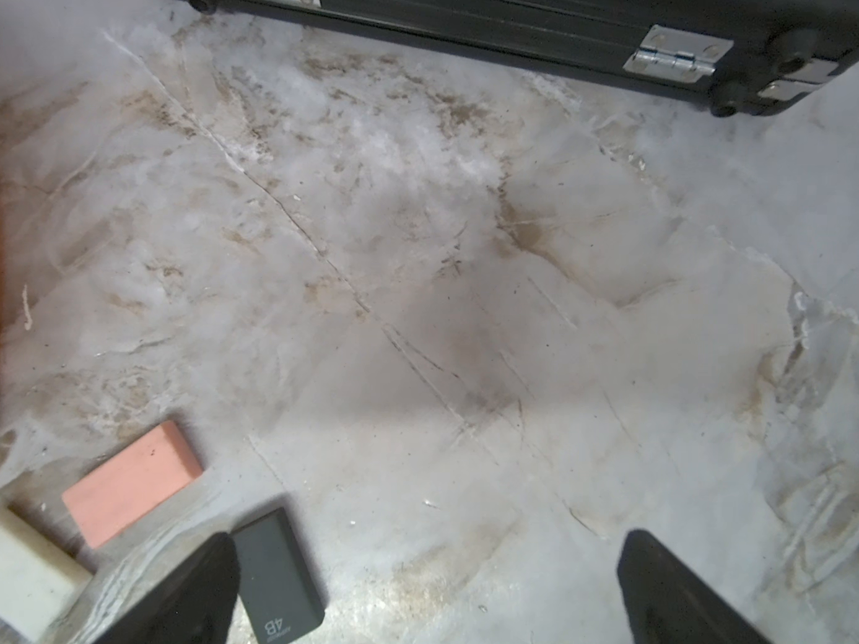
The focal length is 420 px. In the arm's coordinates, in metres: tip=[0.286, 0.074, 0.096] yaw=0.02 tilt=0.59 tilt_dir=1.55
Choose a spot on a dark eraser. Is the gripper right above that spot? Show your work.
Dark eraser: pixel (281, 599)
Spot straight below the gripper: (428, 470)
Error right in the picture ≈ -0.057 m
Error up in the picture ≈ -0.043 m
Picture right, in the arm's axes = (cos(yaw), sin(yaw)) = (cos(0.02), sin(0.02)) = (1.000, 0.020)
Picture up, in the arm's axes = (-sin(yaw), cos(yaw)) = (-0.020, 1.000)
Move = error right · picture right + error up · picture up = -0.057 · (1.000, 0.020) + (-0.043) · (-0.020, 1.000) = (-0.056, -0.044) m
New position = tip + move = (0.286, 0.074) + (-0.056, -0.044) = (0.230, 0.030) m
Distance to move = √((-0.056)² + (-0.044)²) = 0.071 m
Lined up (within 0.02 m)? 0.071 ≥ 0.02, so no
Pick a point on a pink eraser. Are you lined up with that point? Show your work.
Pink eraser: pixel (148, 472)
Spot straight below the gripper: (428, 470)
Error right in the picture ≈ -0.110 m
Error up in the picture ≈ 0.002 m
Picture right, in the arm's axes = (cos(yaw), sin(yaw)) = (cos(0.02), sin(0.02)) = (1.000, 0.020)
Picture up, in the arm's axes = (-sin(yaw), cos(yaw)) = (-0.020, 1.000)
Move = error right · picture right + error up · picture up = -0.110 · (1.000, 0.020) + 0.002 · (-0.020, 1.000) = (-0.110, 0.000) m
New position = tip + move = (0.286, 0.074) + (-0.110, 0.000) = (0.176, 0.074) m
Distance to move = √((-0.110)² + 0.000²) = 0.110 m
Lined up (within 0.02 m)? 0.110 ≥ 0.02, so no
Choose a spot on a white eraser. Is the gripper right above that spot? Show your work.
White eraser: pixel (8, 568)
Spot straight below the gripper: (428, 470)
Error right in the picture ≈ -0.159 m
Error up in the picture ≈ -0.031 m
Picture right, in the arm's axes = (cos(yaw), sin(yaw)) = (cos(0.02), sin(0.02)) = (1.000, 0.020)
Picture up, in the arm's axes = (-sin(yaw), cos(yaw)) = (-0.020, 1.000)
Move = error right · picture right + error up · picture up = -0.159 · (1.000, 0.020) + (-0.031) · (-0.020, 1.000) = (-0.158, -0.034) m
New position = tip + move = (0.286, 0.074) + (-0.158, -0.034) = (0.128, 0.040) m
Distance to move = √((-0.158)² + (-0.034)²) = 0.162 m
Lined up (within 0.02 m)? 0.162 ≥ 0.02, so no
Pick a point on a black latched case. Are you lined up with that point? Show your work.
Black latched case: pixel (731, 28)
Spot straight below the gripper: (428, 470)
Error right in the picture ≈ 0.109 m
Error up in the picture ≈ 0.155 m
Picture right, in the arm's axes = (cos(yaw), sin(yaw)) = (cos(0.02), sin(0.02)) = (1.000, 0.020)
Picture up, in the arm's axes = (-sin(yaw), cos(yaw)) = (-0.020, 1.000)
Move = error right · picture right + error up · picture up = 0.109 · (1.000, 0.020) + 0.155 · (-0.020, 1.000) = (0.106, 0.157) m
New position = tip + move = (0.286, 0.074) + (0.106, 0.157) = (0.392, 0.231) m
Distance to move = √(0.106² + 0.157²) = 0.189 m
Lined up (within 0.02 m)? 0.189 ≥ 0.02, so no
